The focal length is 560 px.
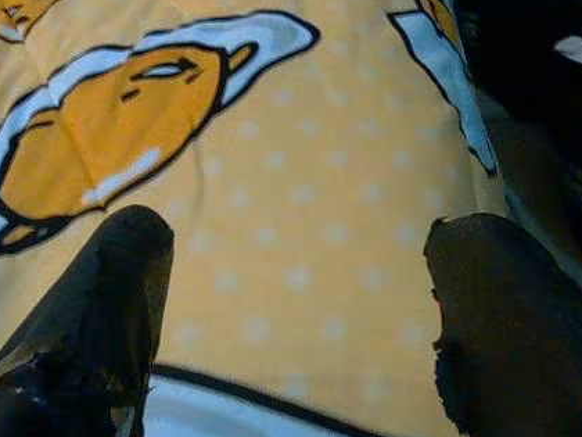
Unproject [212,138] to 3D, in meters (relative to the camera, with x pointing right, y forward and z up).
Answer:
(-0.041, 0.293, 0.042)

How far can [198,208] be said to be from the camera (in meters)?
0.270

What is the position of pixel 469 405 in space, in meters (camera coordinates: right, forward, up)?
(0.027, 0.087, -0.028)

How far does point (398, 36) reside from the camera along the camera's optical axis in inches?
13.66

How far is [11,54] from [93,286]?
1.306 feet

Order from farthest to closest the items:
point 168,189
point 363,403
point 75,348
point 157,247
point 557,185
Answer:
point 557,185, point 168,189, point 363,403, point 157,247, point 75,348

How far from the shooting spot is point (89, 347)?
0.067 metres

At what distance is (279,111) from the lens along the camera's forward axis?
29.8cm

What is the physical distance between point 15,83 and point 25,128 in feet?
0.196

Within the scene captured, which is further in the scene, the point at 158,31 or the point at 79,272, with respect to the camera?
the point at 158,31

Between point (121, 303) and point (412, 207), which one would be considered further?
point (412, 207)

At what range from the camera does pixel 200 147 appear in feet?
0.955

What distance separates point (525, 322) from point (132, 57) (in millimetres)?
329

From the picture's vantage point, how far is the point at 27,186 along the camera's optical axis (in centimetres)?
30.6

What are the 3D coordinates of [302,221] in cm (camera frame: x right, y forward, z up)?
(0.5, 25.8, -0.1)

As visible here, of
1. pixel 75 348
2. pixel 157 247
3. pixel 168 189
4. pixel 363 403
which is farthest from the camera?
pixel 168 189

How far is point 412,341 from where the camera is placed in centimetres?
22.9

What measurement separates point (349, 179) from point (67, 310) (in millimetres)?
210

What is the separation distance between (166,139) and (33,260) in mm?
92

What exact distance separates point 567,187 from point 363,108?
0.724 m

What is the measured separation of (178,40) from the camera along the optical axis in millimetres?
352

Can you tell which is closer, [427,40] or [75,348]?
[75,348]

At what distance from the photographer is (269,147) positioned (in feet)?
0.933
